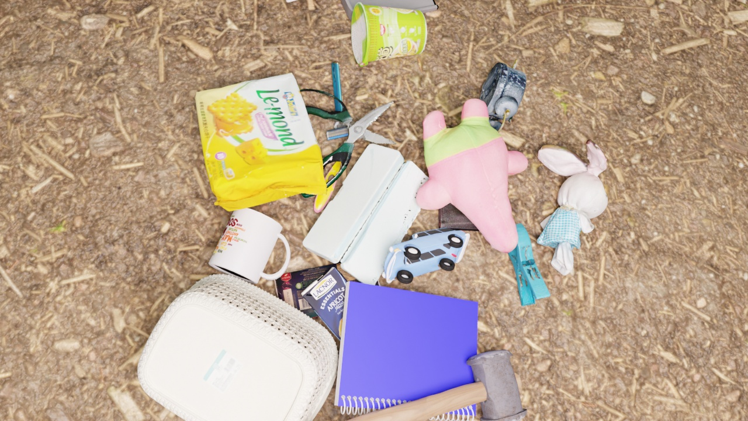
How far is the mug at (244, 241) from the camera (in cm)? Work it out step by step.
Edges: (222, 233), (288, 265)
Real span: about 10.5 cm
Span in the image = sqrt((288 - 222)^2 + (265 - 233)^2) = 73 px
Focal length: about 540 px
Depth = focal length * real span / span in the image = 540 * 10.5 / 73 = 77.7 cm
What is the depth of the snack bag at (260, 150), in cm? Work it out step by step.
Edges: (247, 80), (270, 202)
Real span: about 18.3 cm
Span in the image = sqrt((270 - 247)^2 + (202 - 80)^2) = 124 px
Depth = focal length * real span / span in the image = 540 * 18.3 / 124 = 79.7 cm
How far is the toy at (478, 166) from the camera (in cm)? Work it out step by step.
Edges: (483, 100), (484, 237)
Real span: about 20.5 cm
Span in the image = sqrt((484 - 483)^2 + (237 - 100)^2) = 137 px
Depth = focal length * real span / span in the image = 540 * 20.5 / 137 = 80.8 cm
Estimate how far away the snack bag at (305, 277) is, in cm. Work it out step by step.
Edges: (294, 307), (339, 264)
Real span: about 9.2 cm
Span in the image = sqrt((339 - 294)^2 + (307 - 264)^2) = 62 px
Depth = focal length * real span / span in the image = 540 * 9.2 / 62 = 80.1 cm
